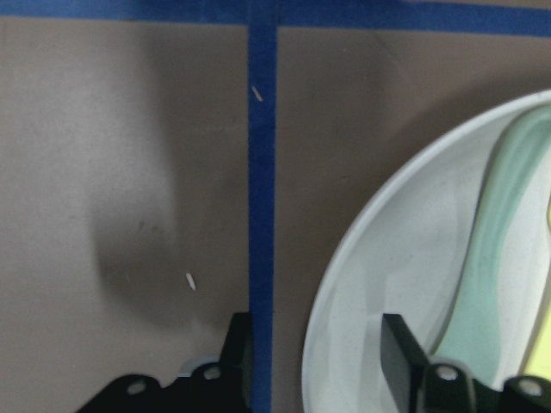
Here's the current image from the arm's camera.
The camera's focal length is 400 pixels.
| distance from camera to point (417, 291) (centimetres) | 18.1 |
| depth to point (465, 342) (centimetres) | 19.3 |
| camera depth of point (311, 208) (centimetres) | 16.2 |
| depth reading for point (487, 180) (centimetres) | 16.8 |
